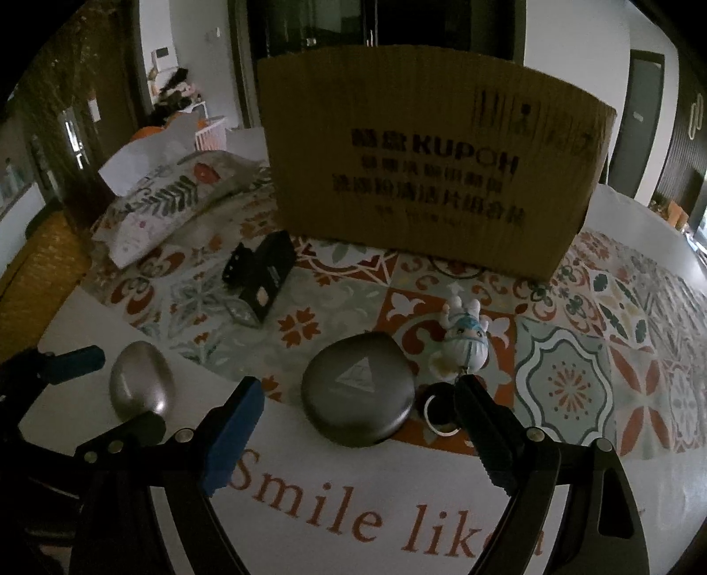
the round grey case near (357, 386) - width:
2.0 in
